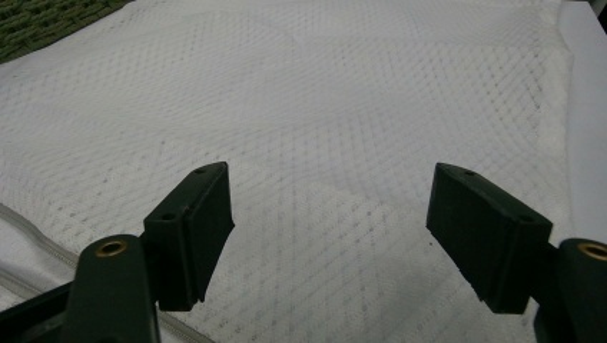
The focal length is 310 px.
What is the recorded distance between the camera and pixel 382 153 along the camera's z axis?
0.563ft

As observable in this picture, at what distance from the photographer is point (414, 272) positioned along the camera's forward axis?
126mm

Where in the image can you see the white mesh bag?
(358,107)

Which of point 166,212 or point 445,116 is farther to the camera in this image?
point 445,116

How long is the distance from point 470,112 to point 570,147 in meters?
0.053

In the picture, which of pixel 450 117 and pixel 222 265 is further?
pixel 450 117

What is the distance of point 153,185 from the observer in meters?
0.166

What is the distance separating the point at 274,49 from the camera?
9.96 inches

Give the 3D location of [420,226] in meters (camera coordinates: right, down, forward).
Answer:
(0.053, 0.025, 0.139)

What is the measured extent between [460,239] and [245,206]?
0.320 ft

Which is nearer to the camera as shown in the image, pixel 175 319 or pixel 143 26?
pixel 175 319

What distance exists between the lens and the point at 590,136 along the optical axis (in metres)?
0.171

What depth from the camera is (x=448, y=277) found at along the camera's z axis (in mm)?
123

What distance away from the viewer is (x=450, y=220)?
92 mm

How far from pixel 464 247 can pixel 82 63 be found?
0.296m

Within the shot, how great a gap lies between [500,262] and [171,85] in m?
0.228

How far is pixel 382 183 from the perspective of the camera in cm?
15.7

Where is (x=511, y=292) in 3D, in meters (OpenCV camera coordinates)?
(0.048, 0.028, 0.071)
